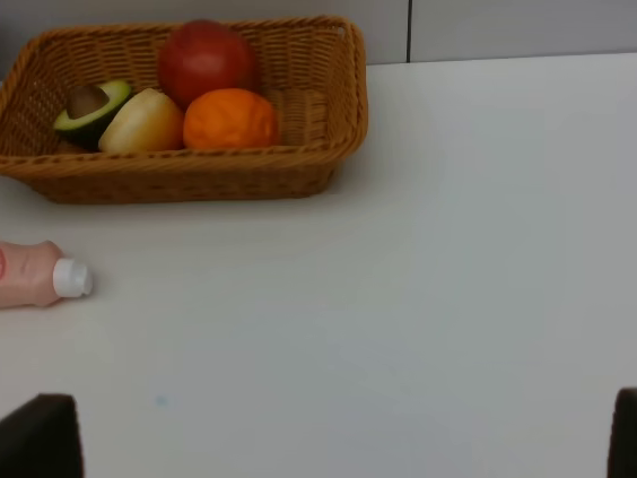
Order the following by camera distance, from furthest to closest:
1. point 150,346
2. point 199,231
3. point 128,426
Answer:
point 199,231 → point 150,346 → point 128,426

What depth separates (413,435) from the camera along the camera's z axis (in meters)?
0.386

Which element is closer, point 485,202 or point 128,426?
point 128,426

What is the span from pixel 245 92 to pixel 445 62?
23.3cm

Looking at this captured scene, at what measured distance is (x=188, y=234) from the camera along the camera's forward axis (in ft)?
1.694

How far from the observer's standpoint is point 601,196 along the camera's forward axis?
51.5 centimetres

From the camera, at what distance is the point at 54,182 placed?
0.500 metres

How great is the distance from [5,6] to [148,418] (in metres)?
0.426

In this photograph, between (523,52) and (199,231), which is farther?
(523,52)

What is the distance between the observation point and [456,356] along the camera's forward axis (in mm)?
422

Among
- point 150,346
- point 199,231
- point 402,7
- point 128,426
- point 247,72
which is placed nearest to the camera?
point 128,426

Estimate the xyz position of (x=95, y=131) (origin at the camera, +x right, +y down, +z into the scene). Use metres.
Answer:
(-0.175, -0.084, 0.543)

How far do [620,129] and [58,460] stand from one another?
561 mm

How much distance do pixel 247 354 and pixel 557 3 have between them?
431 millimetres

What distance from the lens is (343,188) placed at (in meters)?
0.543

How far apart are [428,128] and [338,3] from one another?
0.472ft

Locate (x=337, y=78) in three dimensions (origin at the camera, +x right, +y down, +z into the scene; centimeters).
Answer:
(1.6, -13.9, 59.3)

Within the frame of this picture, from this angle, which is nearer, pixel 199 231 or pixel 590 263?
pixel 590 263

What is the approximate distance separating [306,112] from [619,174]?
0.266m

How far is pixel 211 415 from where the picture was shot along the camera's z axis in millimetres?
405

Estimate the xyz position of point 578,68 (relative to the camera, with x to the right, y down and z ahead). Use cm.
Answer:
(24.2, -15.8, 64.0)

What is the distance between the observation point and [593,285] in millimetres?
454

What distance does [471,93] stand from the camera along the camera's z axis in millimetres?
623
